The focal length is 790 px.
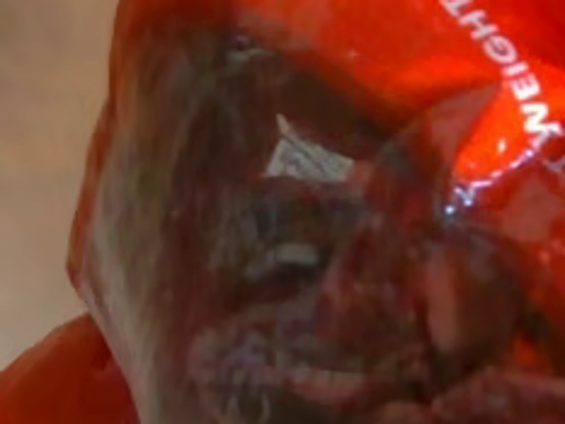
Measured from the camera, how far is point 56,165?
1.169 ft

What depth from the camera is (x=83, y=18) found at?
0.365 meters

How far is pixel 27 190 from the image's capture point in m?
0.349

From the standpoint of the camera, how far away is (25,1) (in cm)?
35.0

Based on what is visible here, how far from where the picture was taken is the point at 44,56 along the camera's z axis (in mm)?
354

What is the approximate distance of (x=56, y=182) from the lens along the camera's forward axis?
356 millimetres

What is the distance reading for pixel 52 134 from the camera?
356 millimetres
